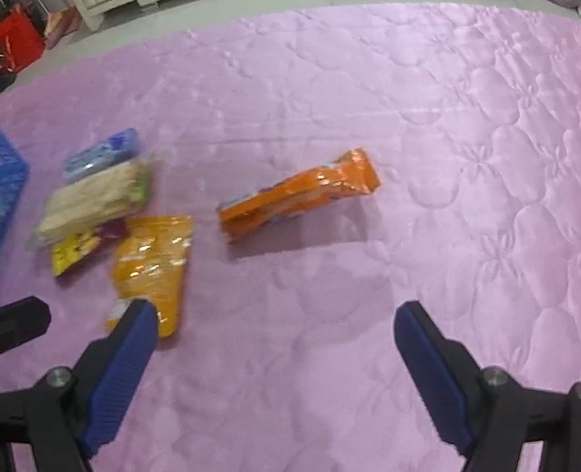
(1) Find which of the spot at (x=144, y=105) and the spot at (x=330, y=289) lies farther from the camera. Reply in plain English.
Solution: As for the spot at (x=144, y=105) and the spot at (x=330, y=289), the farther away is the spot at (x=144, y=105).
(2) The spot at (x=20, y=216) is how far from the spot at (x=530, y=234) in cm? Reply in plain English.
Solution: The spot at (x=530, y=234) and the spot at (x=20, y=216) sit about 45.2 cm from each other.
(3) Where in the image can you see any pouch? If something is missing from the image, reply "skip".
Solution: (x=153, y=267)
(4) How far is the pink quilt @ (x=477, y=163) from me, looking through this camera in cm? Reply in plain English. If something is missing from the image, reply "skip".
Solution: The pink quilt @ (x=477, y=163) lies at roughly 23.3 cm from the camera.
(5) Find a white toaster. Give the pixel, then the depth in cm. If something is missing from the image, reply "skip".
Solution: skip
